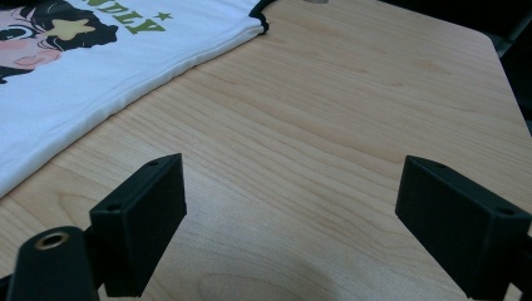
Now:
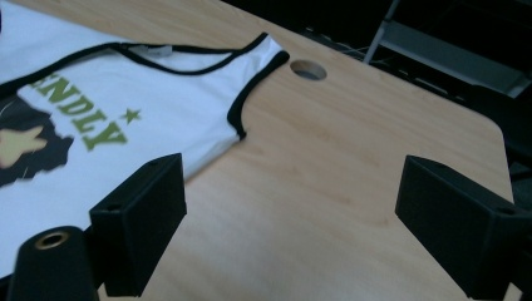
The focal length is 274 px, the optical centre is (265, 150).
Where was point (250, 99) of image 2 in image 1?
[265, 12]
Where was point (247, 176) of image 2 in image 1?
[275, 54]
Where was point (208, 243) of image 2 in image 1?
[253, 89]
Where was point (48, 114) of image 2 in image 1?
[90, 12]
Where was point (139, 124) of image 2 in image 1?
[173, 21]
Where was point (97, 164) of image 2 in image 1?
[143, 41]
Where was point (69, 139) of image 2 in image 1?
[114, 27]
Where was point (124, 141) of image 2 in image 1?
[163, 30]
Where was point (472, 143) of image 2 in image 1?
[465, 44]
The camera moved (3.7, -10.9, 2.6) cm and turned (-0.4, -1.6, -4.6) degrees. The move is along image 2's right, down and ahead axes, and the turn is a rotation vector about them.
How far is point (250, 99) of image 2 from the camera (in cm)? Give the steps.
Same point in image 1: (265, 12)
Lens distortion: small
Corrected for the turn = (265, 12) rotated by (0.4, 1.6, 4.6) degrees = (284, 10)
Parallax in y = 10 - 99 = -89 px
Pixels from centre = 10 - 150 = -140 px
Depth = (focal length * move down - pixels from centre * move ahead) / parallax = (274 * (-10.9) - (-140) * 2.6) / (-89) = (-2986.6 - (-364)) / (-89) = -2622.6 / (-89) = 29.5 cm
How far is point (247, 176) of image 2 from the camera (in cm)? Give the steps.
Same point in image 1: (275, 54)
Lens distortion: small
Corrected for the turn = (275, 54) rotated by (0.4, 1.6, 4.6) degrees = (290, 53)
Parallax in y = 53 - 176 = -123 px
Pixels from centre = 53 - 150 = -97 px
Depth = (focal length * move down - pixels from centre * move ahead) / parallax = (274 * (-10.9) - (-97) * 2.6) / (-123) = (-2986.6 - (-252.2)) / (-123) = -2734.4 / (-123) = 22.2 cm
